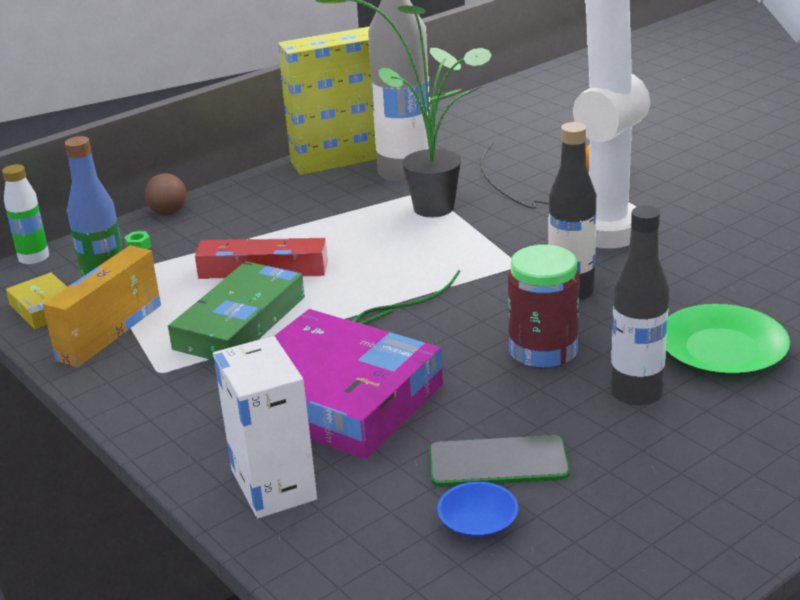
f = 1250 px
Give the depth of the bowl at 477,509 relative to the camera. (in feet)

~4 ft

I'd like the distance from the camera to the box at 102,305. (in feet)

~5 ft

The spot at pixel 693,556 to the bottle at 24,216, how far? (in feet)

~3 ft

